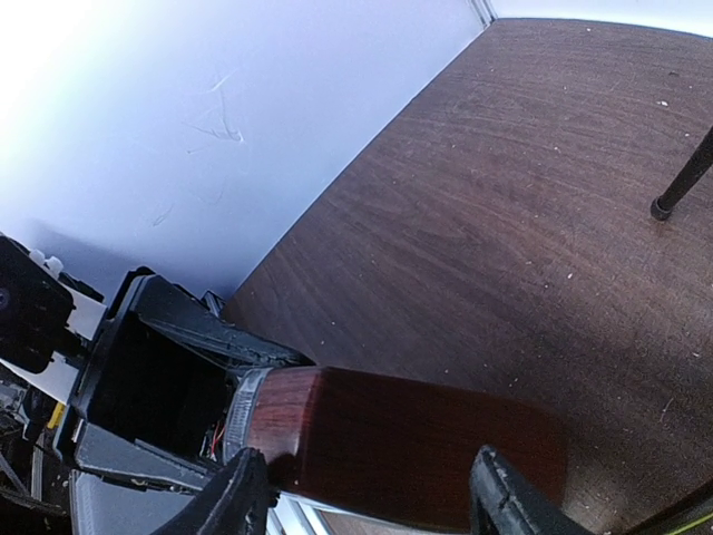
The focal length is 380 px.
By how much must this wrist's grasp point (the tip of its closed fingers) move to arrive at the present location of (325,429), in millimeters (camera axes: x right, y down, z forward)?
(-11, -11, 1)

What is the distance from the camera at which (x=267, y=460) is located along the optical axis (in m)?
0.093

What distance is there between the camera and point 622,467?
7.03 inches

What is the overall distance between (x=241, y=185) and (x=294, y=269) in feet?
0.553

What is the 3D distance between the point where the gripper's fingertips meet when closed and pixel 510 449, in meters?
0.055

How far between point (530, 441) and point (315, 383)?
0.085 metres

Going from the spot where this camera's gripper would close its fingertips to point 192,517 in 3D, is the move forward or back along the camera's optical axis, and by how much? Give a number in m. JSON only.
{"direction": "back", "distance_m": 0.035}

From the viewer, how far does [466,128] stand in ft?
1.449

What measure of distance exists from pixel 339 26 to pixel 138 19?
296 mm

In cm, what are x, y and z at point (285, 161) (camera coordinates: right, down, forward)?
(-11.8, -16.0, 56.2)

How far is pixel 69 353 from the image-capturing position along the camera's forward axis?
4.76 inches

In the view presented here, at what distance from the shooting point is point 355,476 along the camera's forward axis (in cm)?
9.0

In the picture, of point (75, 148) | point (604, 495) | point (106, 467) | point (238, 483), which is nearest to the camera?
point (238, 483)

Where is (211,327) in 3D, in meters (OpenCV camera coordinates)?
(-0.055, 0.023, 0.129)

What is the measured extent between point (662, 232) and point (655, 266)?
0.033 meters

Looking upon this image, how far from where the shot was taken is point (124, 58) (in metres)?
0.373

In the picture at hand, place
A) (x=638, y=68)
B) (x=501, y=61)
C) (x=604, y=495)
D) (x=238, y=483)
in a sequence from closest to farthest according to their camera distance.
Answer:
1. (x=238, y=483)
2. (x=604, y=495)
3. (x=638, y=68)
4. (x=501, y=61)

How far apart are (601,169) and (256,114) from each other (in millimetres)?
451

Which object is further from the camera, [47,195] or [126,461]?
[47,195]

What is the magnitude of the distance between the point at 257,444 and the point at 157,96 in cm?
49.3

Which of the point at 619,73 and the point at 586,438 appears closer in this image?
the point at 586,438

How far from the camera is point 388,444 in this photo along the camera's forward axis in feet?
0.320

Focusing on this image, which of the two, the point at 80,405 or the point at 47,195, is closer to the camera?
the point at 80,405

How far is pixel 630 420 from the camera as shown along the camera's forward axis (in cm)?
19.1

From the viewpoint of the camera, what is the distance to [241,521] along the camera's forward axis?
7.0cm

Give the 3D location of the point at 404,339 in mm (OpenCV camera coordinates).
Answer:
(38, 66, 332)

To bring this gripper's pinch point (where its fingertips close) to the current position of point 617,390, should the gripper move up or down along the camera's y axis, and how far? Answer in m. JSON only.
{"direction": "down", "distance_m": 0.031}
